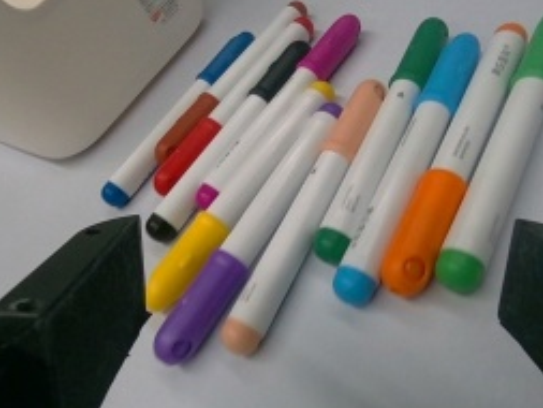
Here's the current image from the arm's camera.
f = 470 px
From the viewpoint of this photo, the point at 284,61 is 25.7 centimeters away.
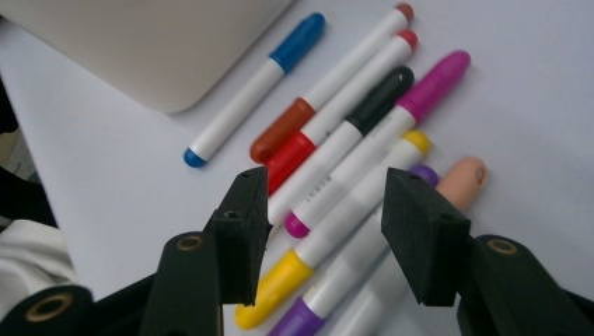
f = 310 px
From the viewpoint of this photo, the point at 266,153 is 18.4 centimeters away.
